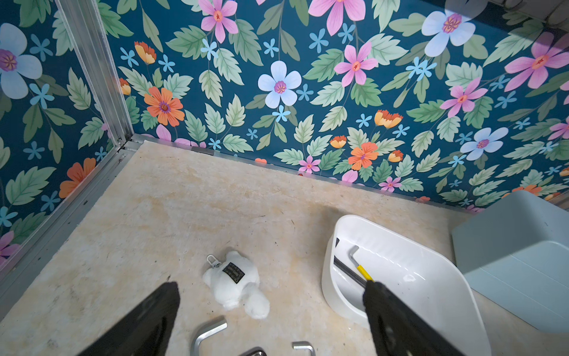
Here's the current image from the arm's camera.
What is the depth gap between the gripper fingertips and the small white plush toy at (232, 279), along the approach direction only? 12.9 cm
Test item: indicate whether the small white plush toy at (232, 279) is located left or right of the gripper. left
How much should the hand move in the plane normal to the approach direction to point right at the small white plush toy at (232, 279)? left 6.2 cm, then down 15.8 cm
